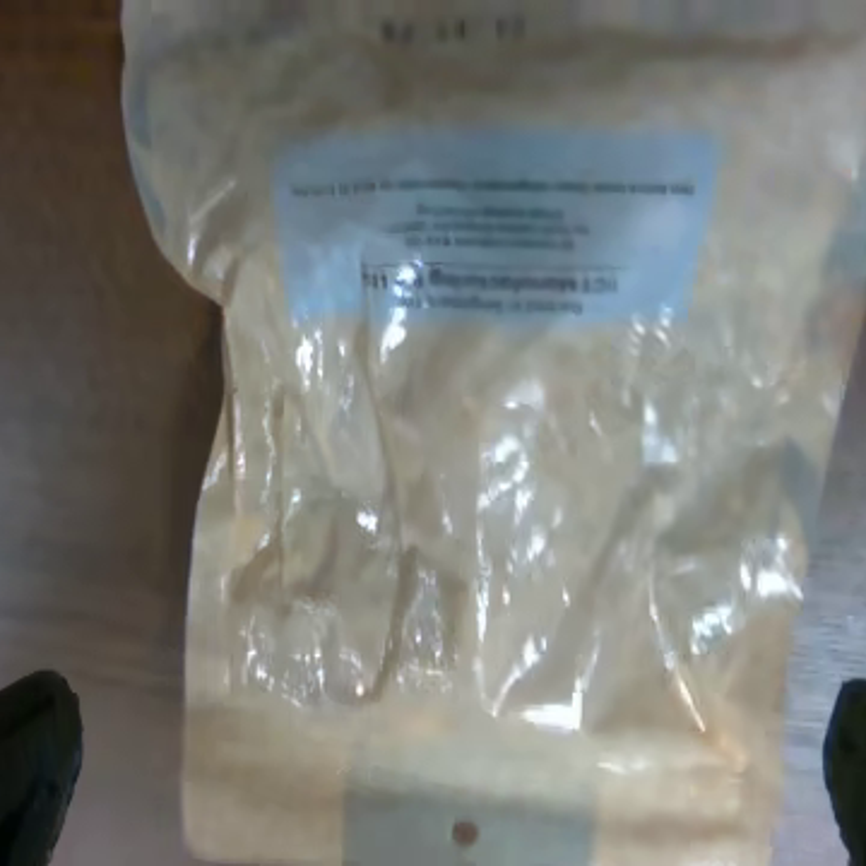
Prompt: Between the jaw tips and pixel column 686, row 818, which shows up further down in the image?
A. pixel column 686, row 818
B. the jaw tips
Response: A

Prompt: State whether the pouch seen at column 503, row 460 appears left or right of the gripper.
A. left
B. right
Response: B

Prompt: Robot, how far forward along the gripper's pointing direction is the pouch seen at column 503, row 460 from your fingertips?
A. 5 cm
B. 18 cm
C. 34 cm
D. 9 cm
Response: D

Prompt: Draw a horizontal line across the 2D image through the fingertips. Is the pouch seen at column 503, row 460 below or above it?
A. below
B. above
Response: B

